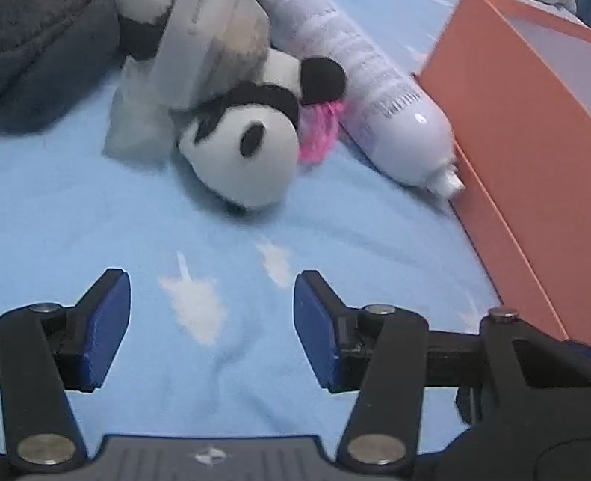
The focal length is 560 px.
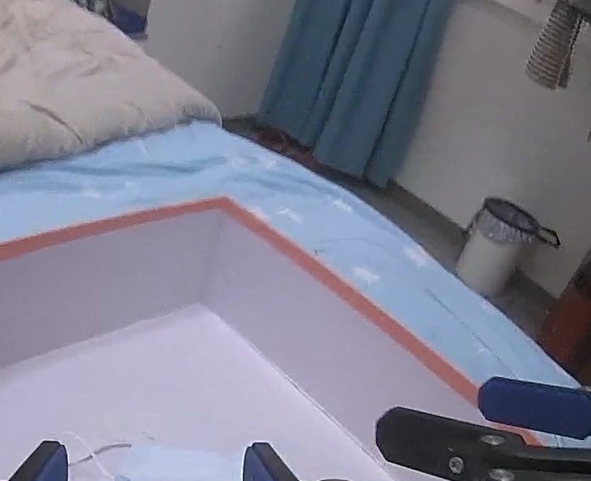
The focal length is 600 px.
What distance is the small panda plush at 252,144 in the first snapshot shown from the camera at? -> Approximately 27.2 cm.
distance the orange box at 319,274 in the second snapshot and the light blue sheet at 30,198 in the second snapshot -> About 35.3 cm, straight-line.
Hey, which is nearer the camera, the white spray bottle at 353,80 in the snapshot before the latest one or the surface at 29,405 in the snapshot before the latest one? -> Going with the surface at 29,405 in the snapshot before the latest one.
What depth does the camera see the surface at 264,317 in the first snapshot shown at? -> Roughly 26.3 cm.
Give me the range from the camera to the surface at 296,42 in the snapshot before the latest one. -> 37.8 cm from the camera.
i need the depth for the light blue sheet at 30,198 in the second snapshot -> 61.9 cm from the camera.
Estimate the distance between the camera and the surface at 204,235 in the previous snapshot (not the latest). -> Around 28.1 cm.
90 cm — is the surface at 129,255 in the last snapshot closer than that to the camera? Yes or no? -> Yes
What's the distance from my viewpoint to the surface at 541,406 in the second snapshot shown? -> It's 22.5 cm away.
